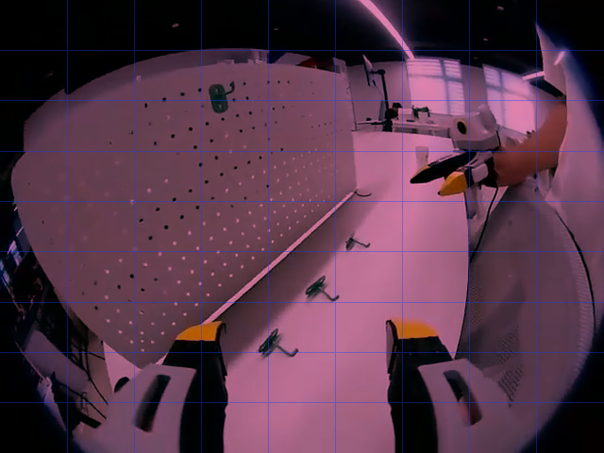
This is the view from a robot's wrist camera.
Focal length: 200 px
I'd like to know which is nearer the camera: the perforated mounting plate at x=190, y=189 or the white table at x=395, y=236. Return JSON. {"estimate": "perforated mounting plate"}
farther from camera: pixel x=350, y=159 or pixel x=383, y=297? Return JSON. {"estimate": "pixel x=350, y=159"}
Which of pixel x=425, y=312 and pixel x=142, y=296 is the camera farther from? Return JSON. {"estimate": "pixel x=425, y=312"}
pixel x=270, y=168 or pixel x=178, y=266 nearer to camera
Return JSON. {"estimate": "pixel x=178, y=266"}
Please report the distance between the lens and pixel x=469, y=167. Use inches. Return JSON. {"estimate_in": 8.0}
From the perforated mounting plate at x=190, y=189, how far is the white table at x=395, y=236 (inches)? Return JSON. {"estimate_in": 15.4}
